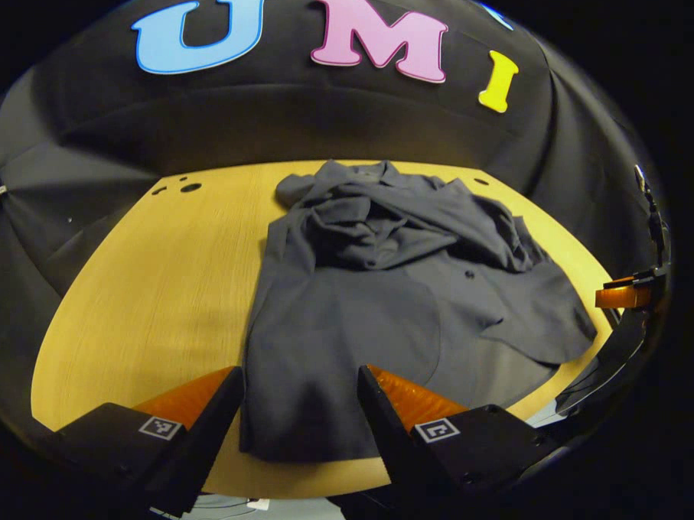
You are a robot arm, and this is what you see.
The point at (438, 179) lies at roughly 49 centimeters from the camera.
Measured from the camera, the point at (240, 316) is 22 centimeters away.
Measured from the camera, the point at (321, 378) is 18 centimeters away.
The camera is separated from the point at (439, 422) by 7 centimeters.
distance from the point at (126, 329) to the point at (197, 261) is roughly 14 centimeters
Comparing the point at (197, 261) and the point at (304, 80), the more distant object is the point at (304, 80).
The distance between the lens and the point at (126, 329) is 18 centimeters.
